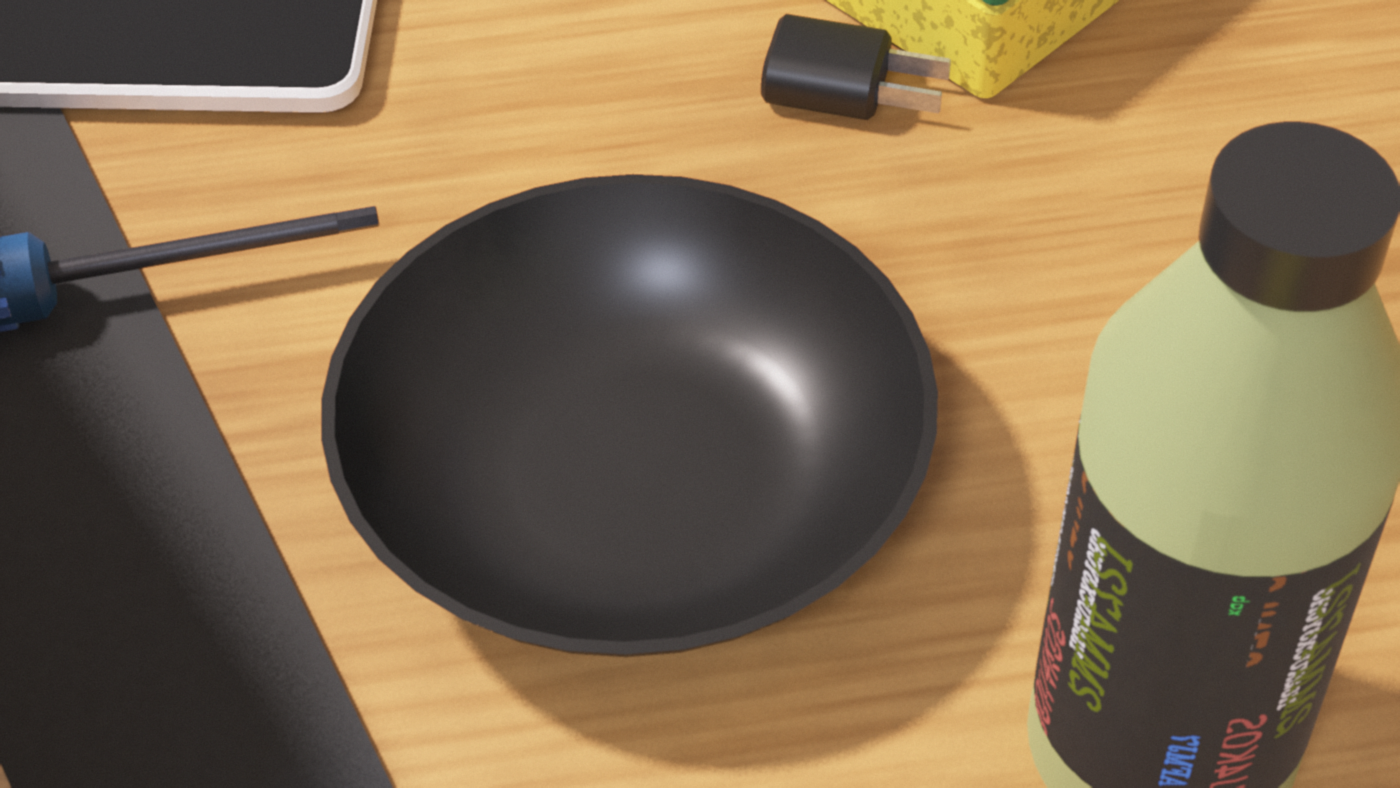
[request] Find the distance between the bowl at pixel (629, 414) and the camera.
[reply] 566 mm.
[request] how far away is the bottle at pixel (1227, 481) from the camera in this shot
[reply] 406 mm.
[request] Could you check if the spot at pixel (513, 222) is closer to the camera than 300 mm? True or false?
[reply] False.
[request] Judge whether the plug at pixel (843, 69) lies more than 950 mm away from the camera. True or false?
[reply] False.
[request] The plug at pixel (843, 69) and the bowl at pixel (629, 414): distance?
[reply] 117 mm.
